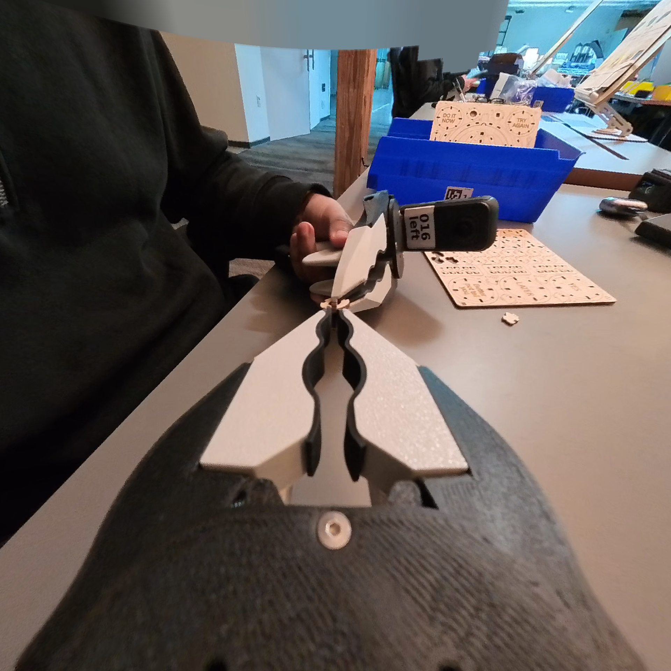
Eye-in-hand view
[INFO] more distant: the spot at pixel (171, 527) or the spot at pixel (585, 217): the spot at pixel (585, 217)
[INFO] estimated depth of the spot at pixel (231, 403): 3.1 inches
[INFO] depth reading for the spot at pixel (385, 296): 9.1 inches
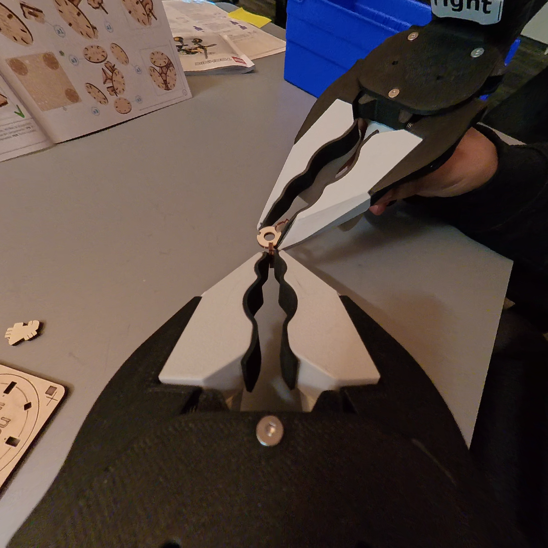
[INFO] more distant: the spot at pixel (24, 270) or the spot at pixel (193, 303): the spot at pixel (24, 270)
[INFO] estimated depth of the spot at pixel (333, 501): 1.6 inches
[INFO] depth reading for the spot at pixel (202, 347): 2.9 inches
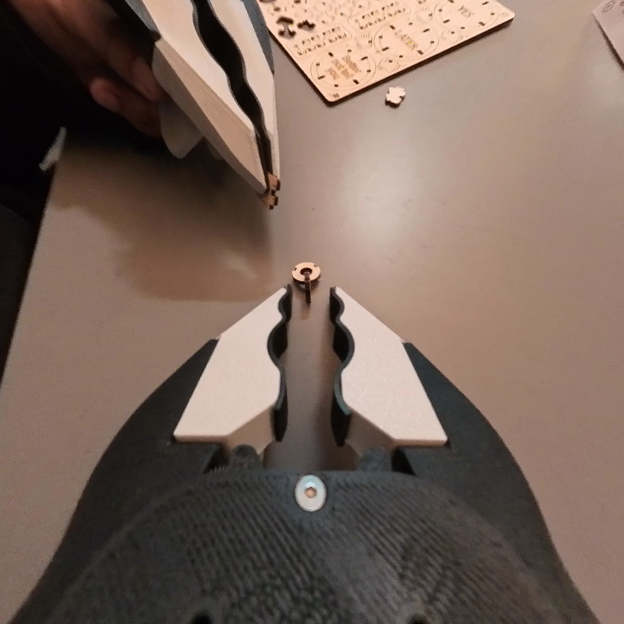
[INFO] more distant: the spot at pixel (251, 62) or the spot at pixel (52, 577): the spot at pixel (251, 62)
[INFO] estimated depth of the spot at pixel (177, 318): 6.4 inches
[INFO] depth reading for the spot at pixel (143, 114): 6.4 inches
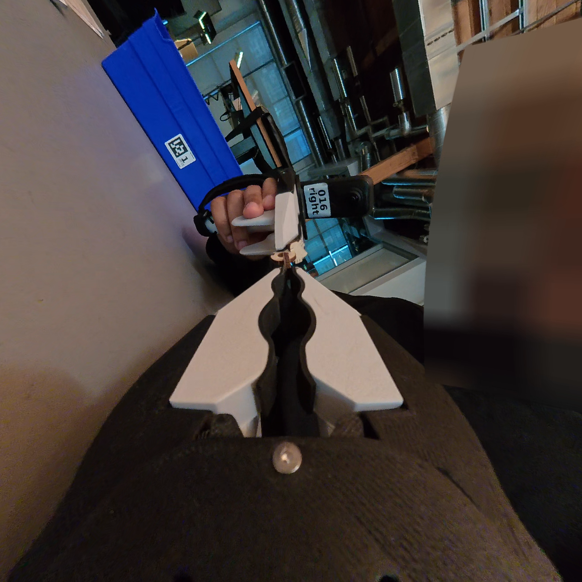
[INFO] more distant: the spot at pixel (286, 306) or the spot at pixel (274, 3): the spot at pixel (274, 3)
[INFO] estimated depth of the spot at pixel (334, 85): 158.1 inches
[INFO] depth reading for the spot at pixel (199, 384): 2.7 inches
